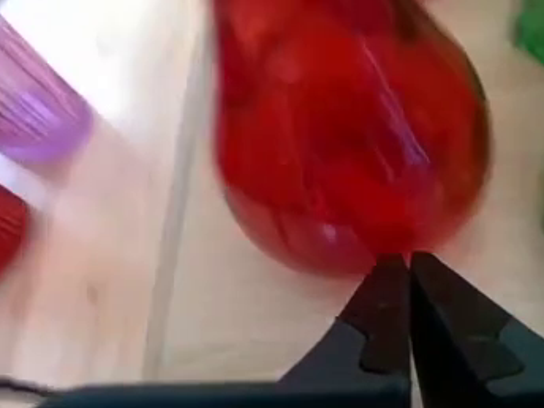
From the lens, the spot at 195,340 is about 191 millimeters away.
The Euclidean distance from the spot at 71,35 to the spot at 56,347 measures 182 millimeters.
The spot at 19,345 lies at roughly 215 millimeters from the camera.
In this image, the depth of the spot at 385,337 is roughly 68 millimeters.
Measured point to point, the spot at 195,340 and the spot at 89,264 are 62 millimeters apart.
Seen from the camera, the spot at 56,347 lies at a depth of 210 millimeters.
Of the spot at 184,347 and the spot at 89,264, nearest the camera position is the spot at 184,347.
